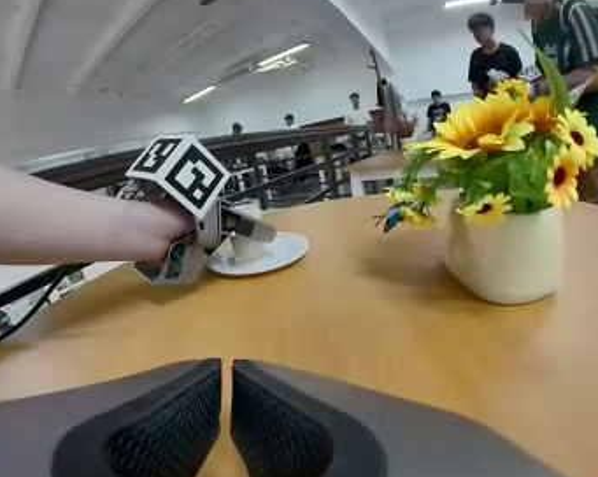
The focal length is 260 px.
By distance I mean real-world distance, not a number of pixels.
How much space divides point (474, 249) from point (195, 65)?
6836 mm

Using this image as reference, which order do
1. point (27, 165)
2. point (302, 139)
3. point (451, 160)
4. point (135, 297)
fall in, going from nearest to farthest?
point (451, 160) < point (135, 297) < point (302, 139) < point (27, 165)

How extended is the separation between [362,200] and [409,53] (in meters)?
6.321

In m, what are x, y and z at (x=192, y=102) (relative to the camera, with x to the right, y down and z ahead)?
(-2.621, -3.563, 6.031)

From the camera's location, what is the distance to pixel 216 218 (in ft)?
0.964

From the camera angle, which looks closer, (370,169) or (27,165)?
(370,169)

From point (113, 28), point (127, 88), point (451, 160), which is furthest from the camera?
point (127, 88)

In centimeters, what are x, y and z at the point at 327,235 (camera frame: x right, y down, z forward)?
(4.7, -0.4, 45.0)

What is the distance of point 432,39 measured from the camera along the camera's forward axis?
4753 millimetres

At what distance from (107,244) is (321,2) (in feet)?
9.057

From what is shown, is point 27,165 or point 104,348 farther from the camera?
point 27,165

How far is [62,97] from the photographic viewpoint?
422.3cm

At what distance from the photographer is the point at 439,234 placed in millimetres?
387

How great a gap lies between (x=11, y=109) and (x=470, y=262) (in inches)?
291.32

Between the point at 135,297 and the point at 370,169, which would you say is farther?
the point at 370,169

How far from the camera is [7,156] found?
3345 mm

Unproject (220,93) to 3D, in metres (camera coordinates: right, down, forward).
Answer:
(-1.858, -3.703, 6.042)

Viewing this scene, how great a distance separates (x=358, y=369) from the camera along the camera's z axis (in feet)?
0.586

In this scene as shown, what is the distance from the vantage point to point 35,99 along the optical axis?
368.2 cm

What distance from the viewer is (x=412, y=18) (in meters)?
4.711

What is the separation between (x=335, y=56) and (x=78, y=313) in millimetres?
7139

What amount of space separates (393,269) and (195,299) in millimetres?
234

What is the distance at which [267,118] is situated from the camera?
6.195 metres
